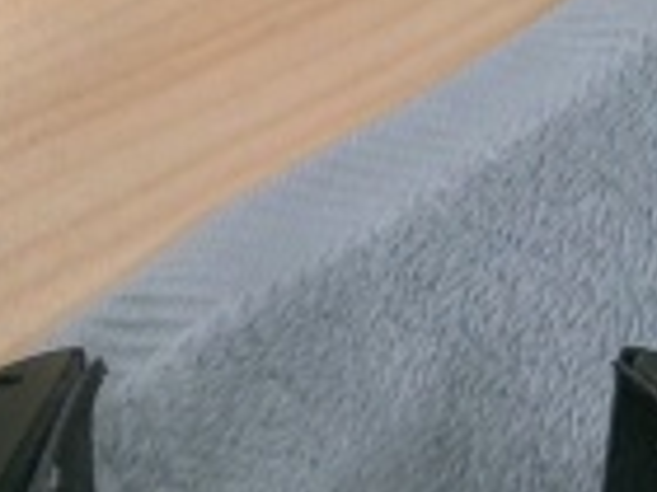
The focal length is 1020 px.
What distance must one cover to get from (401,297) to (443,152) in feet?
0.127

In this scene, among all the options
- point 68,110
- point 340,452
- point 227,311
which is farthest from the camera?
point 68,110

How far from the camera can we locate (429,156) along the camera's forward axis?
0.153 meters

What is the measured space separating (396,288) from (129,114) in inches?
1.95

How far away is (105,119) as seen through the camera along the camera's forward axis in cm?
14.4

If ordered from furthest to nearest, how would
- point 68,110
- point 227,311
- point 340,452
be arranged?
point 68,110 > point 227,311 > point 340,452

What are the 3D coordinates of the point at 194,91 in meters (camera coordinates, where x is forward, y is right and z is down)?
(0.152, -0.020, -0.022)

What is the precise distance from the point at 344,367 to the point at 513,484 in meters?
0.021

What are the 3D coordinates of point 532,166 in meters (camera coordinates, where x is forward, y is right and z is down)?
(0.155, 0.030, -0.011)

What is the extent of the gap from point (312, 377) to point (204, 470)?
16mm

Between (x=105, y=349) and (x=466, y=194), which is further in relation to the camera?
(x=466, y=194)

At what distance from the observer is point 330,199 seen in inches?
5.65

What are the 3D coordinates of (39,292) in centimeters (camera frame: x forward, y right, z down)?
(12.5, -3.6, 0.6)

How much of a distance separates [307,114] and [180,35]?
23 millimetres

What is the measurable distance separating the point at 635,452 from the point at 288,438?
3.4cm

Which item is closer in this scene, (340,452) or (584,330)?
(340,452)

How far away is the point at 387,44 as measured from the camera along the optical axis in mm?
168

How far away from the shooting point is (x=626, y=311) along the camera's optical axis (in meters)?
0.131

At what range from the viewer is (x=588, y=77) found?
171 millimetres

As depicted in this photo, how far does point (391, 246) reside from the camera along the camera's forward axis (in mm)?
136

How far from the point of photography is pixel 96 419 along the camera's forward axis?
0.319ft

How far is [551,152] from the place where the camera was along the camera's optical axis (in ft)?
0.519

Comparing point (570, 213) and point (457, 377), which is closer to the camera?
point (457, 377)
